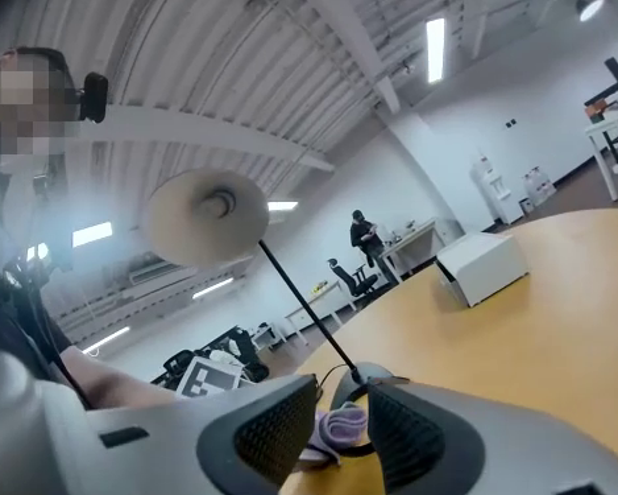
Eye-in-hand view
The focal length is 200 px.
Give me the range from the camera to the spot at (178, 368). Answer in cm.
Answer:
130.4 centimeters
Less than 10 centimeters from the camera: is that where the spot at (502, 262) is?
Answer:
No
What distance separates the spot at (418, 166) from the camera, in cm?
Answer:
305.5 centimeters
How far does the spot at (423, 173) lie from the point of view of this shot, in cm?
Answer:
302.6 centimeters
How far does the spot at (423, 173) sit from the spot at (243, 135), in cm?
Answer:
282.1 centimeters
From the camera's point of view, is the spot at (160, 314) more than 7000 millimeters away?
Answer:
No
